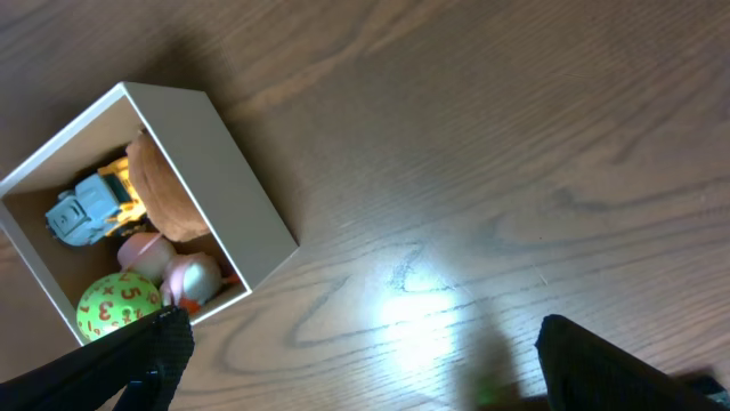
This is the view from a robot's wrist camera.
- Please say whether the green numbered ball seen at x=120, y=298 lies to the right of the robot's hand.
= Nope.
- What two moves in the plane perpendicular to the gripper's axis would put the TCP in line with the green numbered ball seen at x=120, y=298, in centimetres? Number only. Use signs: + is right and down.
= -21.6, 14.1
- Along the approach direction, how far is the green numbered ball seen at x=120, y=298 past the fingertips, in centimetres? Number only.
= 18.9
